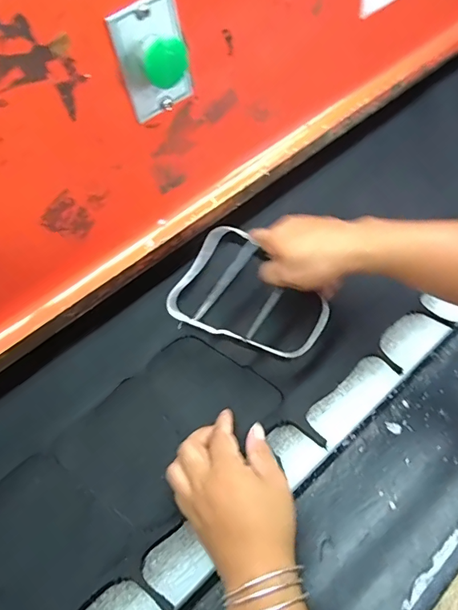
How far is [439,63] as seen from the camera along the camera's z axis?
62.8 centimetres

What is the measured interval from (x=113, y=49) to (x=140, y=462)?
0.36 m

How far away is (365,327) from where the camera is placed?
19.03 inches

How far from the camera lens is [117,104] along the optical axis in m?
0.37

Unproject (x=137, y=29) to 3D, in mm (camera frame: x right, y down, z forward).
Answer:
(-70, -213, 336)

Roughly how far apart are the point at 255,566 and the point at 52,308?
30.8cm

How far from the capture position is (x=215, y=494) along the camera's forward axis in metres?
0.35

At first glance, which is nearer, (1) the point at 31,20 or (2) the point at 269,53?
(1) the point at 31,20

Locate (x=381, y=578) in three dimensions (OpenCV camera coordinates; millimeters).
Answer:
(134, 241, 382)

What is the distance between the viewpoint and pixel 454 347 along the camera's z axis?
0.50 m

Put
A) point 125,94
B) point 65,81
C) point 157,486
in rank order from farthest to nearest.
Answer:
point 157,486 → point 125,94 → point 65,81

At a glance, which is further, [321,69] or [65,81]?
[321,69]

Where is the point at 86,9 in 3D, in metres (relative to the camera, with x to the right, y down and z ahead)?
(-0.099, -0.208, 0.306)

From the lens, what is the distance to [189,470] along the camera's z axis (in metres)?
0.37

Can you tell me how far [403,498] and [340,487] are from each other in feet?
0.20

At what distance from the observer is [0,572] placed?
388 mm

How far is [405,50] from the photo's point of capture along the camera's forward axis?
0.59 meters

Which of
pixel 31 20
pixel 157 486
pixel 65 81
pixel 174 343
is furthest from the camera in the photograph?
pixel 174 343

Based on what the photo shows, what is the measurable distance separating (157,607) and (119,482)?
0.354 ft

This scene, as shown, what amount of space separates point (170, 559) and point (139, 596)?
3.6 cm

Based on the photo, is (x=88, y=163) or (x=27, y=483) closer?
(x=88, y=163)

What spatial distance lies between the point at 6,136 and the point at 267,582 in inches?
14.76

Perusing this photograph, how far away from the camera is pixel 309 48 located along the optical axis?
48.7 cm
